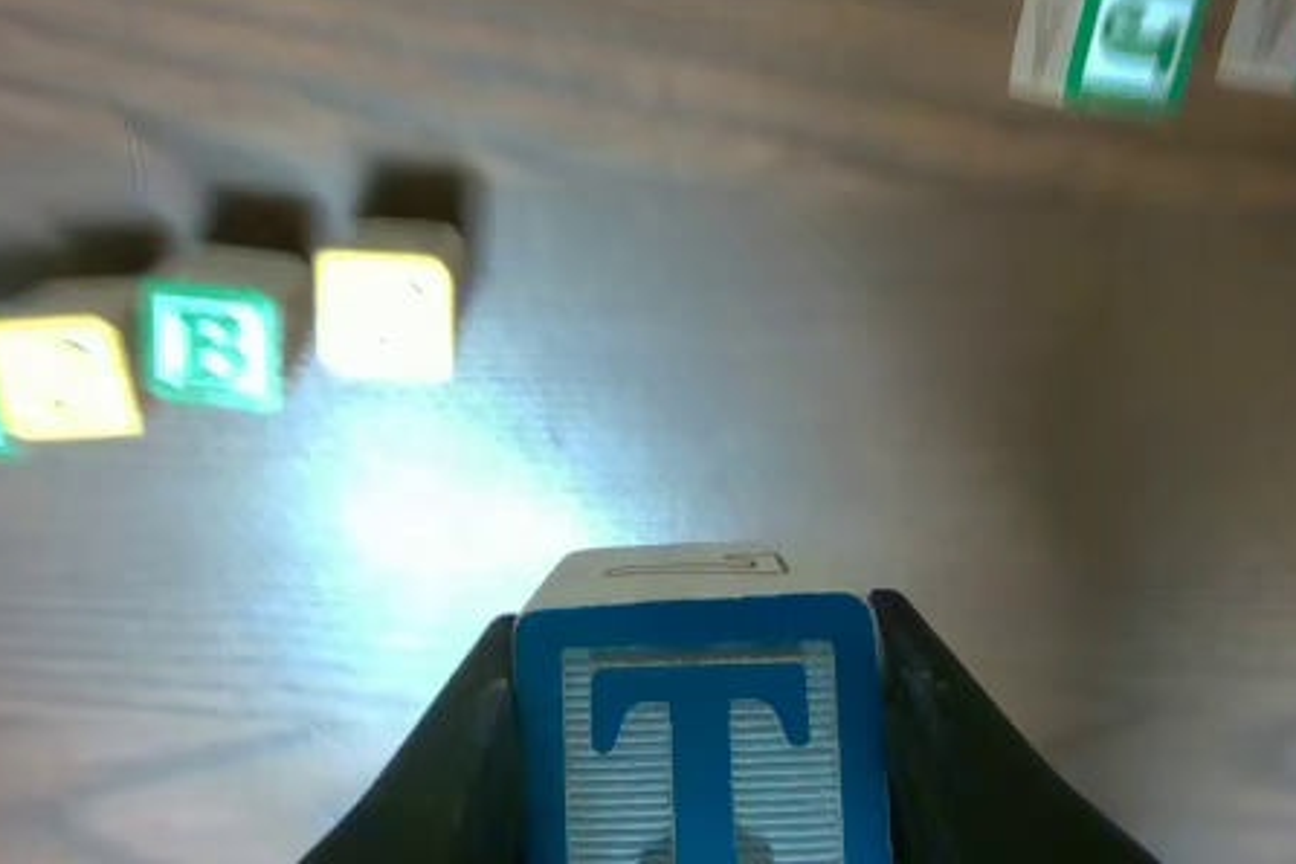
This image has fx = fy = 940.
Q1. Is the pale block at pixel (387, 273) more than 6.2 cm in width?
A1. no

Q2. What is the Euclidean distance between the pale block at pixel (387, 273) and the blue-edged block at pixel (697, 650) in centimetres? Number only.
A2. 16.3

